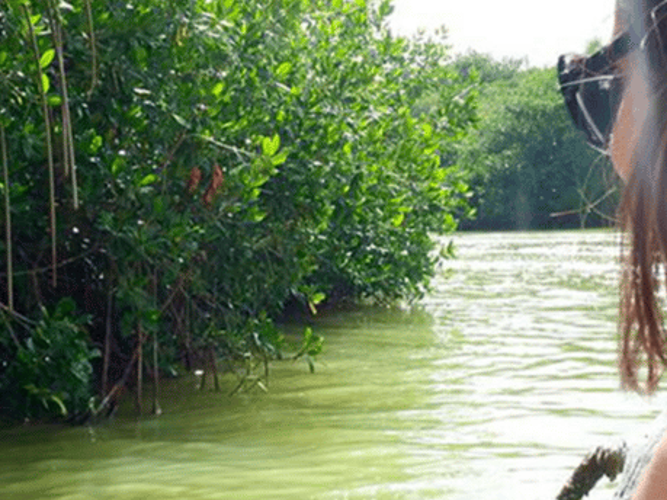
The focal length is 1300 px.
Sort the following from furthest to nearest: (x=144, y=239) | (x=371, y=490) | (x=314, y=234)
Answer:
1. (x=314, y=234)
2. (x=144, y=239)
3. (x=371, y=490)

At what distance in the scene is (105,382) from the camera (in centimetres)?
822

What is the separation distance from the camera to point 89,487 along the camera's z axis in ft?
20.7

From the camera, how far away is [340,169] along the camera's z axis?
1041 cm

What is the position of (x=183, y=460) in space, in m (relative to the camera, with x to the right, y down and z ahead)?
(-0.80, 1.13, 6.94)

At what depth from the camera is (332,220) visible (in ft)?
35.9

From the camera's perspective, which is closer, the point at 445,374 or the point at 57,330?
the point at 57,330

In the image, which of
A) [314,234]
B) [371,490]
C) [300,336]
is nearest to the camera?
[371,490]

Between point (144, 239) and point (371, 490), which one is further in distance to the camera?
point (144, 239)

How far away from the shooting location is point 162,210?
7.60m

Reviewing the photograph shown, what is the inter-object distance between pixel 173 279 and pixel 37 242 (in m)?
0.88

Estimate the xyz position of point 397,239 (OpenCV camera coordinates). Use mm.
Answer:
(665, -114, 13615)

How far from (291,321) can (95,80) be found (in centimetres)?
883

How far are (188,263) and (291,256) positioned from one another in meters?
0.98

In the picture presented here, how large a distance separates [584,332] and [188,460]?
23.2 ft

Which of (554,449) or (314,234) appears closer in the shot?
(554,449)

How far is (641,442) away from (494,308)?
11.2 m

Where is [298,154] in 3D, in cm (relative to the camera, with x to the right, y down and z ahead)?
(-26, -70, 949)

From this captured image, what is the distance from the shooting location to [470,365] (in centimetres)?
1064

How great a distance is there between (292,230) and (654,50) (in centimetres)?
832

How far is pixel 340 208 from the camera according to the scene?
10.7 metres

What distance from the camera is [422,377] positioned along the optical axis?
1000 cm

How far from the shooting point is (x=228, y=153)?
27.0 feet
